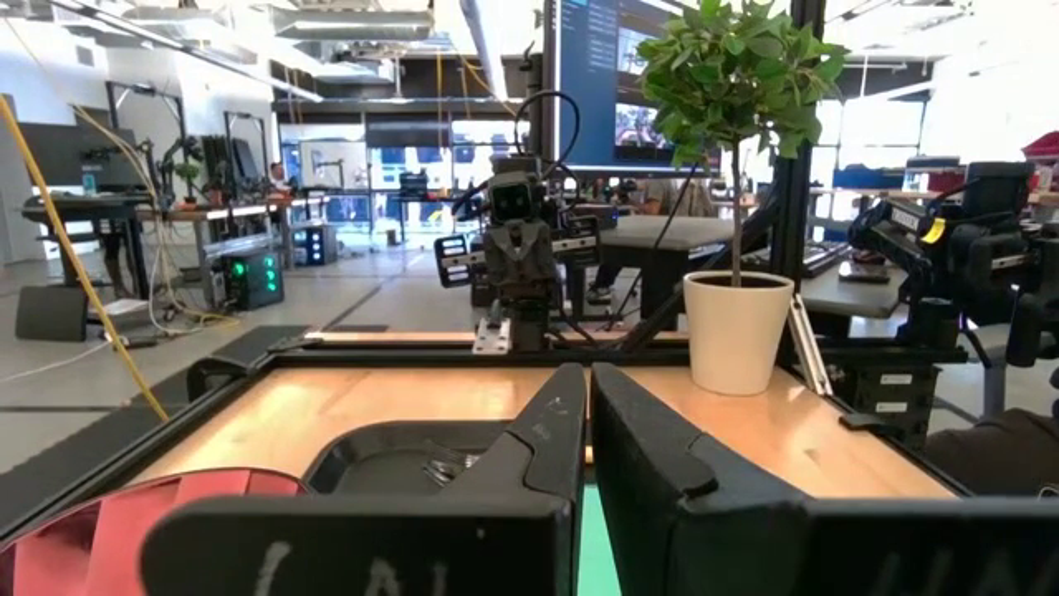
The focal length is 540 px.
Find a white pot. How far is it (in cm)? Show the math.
Location: (737, 315)
Edge pixels: (690, 333), (781, 333)
Size in the image = 781 - 690 = 91 px
Real size ≈ 10.7 cm
Distance from the camera = focal length × real size / size in the image = 540 × 10.7 / 91 = 63.5 cm
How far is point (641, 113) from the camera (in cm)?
122.7
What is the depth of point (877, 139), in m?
5.135
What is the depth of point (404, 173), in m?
5.570
